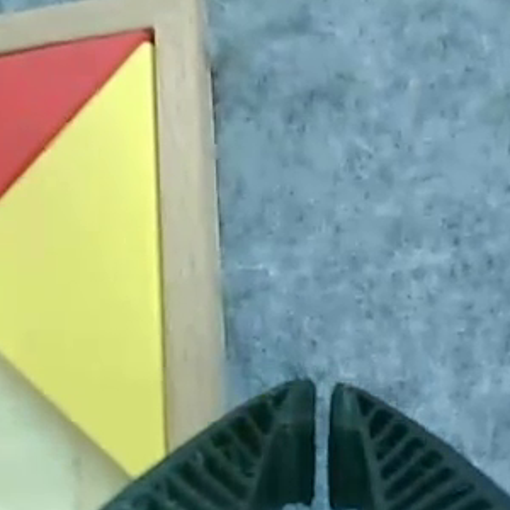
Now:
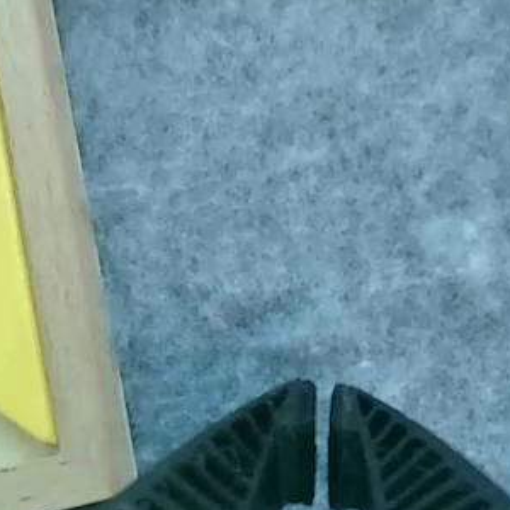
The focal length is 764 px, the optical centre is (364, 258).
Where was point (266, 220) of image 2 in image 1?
[386, 313]
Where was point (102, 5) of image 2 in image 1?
[257, 101]
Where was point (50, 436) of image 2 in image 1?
hidden
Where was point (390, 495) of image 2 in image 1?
on the gripper
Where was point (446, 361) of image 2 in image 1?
out of view
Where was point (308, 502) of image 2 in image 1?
on the gripper
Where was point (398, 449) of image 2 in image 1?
on the gripper
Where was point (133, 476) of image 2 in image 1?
out of view
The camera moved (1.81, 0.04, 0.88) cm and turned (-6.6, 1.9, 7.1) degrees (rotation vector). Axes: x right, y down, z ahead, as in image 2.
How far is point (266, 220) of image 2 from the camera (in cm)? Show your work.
In image 1: (386, 313)
Lens distortion: small
With the camera's turn undone = (386, 313) rotated by (6.6, -1.9, -7.1) degrees = (362, 224)
Disparity in x = 362 - 266 = 96 px
Pixels from centre = 362 - 364 = -2 px
Depth = (focal length × move right - pixels from centre × move ahead) / disparity = (764 × 1.81 - (-2) × 0.88) / 96 = (1382.84 - (-1.76)) / 96 = 1384.6 / 96 = 14.4 cm
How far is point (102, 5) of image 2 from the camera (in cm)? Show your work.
In image 1: (257, 101)
Lens distortion: small
With the camera's turn undone = (257, 101) rotated by (6.6, -1.9, -7.1) degrees = (203, 22)
Disparity in x = 203 - 102 = 101 px
Pixels from centre = 203 - 364 = -161 px
Depth = (focal length × move right - pixels from centre × move ahead) / disparity = (764 × 1.81 - (-161) × 0.88) / 101 = (1382.84 - (-141.68)) / 101 = 1524.52 / 101 = 15.1 cm
